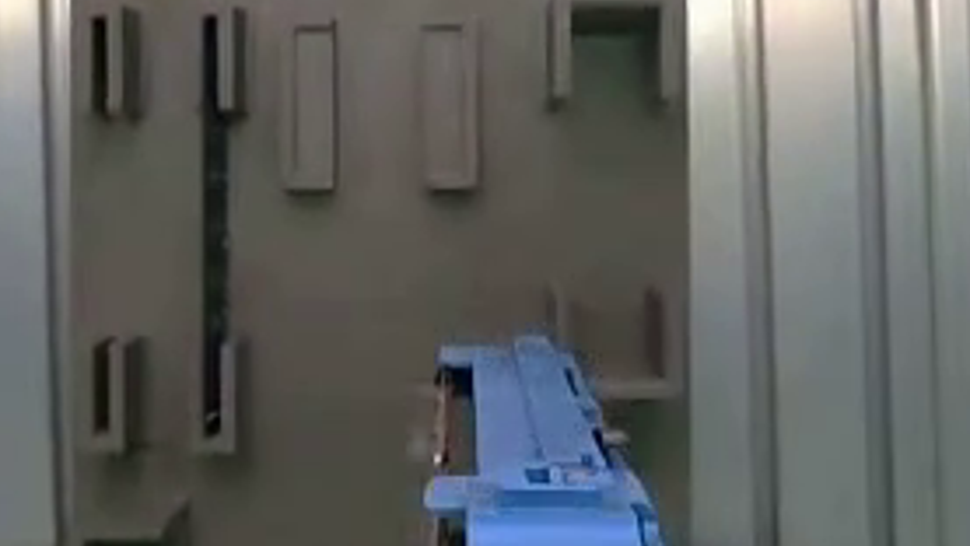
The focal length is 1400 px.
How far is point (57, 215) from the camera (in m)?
0.482
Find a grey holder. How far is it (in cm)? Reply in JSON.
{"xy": [358, 169], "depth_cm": 46.6}
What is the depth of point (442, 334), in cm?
46.6
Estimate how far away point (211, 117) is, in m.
0.453
